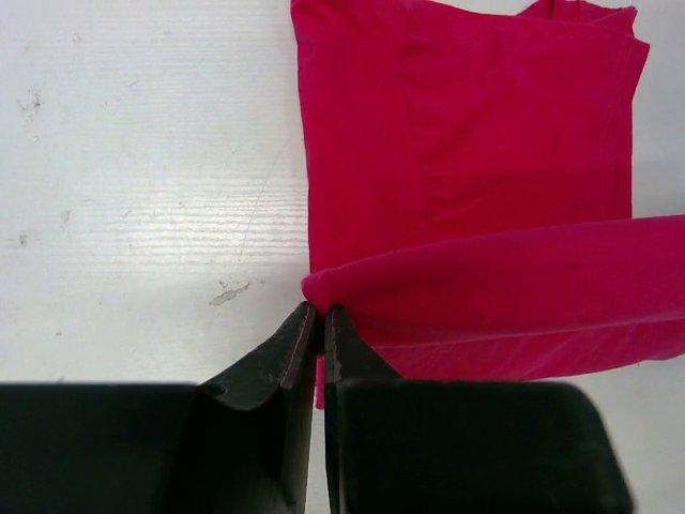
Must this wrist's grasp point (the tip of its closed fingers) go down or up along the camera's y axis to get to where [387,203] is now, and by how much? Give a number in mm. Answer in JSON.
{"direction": "up", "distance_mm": 56}

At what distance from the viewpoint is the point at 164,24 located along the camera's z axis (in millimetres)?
266

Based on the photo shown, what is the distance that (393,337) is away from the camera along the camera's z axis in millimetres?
162

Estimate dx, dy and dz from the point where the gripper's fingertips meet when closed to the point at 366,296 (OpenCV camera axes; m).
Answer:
(0.016, -0.005, 0.003)

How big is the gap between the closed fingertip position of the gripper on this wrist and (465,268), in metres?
0.057

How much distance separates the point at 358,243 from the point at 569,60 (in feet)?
0.658

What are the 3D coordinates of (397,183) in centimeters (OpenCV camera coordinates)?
(3.9, -5.3, 27.8)

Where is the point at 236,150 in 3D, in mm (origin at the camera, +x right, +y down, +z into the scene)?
(-67, -74, 273)

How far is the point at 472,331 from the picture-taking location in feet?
0.549

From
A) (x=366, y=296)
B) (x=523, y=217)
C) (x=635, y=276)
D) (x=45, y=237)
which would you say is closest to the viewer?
(x=366, y=296)

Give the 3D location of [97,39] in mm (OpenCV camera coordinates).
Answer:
(-153, -142, 262)

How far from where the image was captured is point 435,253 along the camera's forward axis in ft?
0.515

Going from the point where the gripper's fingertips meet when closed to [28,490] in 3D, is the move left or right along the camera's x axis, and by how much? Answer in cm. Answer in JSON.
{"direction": "left", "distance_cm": 1.6}

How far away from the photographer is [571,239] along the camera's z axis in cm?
16.8

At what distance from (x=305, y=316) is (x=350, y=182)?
0.162 meters

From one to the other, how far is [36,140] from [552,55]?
348mm

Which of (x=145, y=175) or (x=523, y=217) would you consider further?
(x=523, y=217)

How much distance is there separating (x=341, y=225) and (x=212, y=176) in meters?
0.090

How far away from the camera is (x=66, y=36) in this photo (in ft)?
0.851

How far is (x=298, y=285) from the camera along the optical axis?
0.280 meters

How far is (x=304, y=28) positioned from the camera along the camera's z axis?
26.8 cm

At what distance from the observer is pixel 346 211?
274 mm

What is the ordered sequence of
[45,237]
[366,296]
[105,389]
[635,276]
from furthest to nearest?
1. [45,237]
2. [635,276]
3. [366,296]
4. [105,389]

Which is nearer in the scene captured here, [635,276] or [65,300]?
[635,276]

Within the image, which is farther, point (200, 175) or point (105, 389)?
point (200, 175)

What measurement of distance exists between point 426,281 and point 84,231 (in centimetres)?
22.3

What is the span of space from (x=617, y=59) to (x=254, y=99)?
0.259 m
